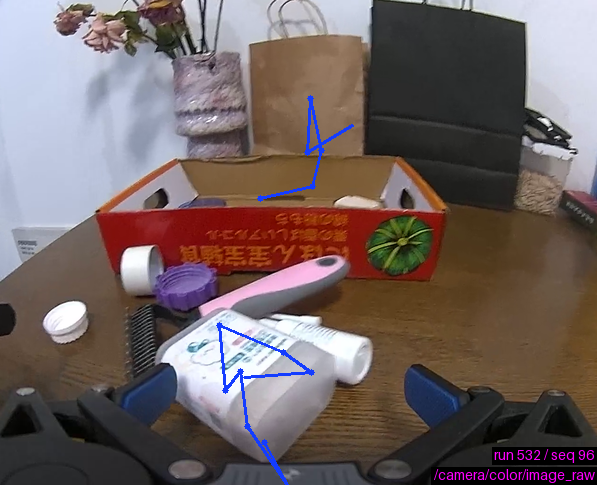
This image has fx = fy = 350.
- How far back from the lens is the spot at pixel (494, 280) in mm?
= 314
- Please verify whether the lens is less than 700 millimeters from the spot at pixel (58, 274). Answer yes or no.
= yes
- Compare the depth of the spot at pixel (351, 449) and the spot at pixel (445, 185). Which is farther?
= spot at pixel (445, 185)
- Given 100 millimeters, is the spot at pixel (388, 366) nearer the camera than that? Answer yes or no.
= no
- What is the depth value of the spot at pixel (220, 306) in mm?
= 215
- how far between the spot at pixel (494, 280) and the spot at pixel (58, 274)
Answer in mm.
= 479
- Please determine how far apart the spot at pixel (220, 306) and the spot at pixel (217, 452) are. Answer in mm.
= 90
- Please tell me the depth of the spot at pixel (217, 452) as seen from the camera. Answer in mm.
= 159
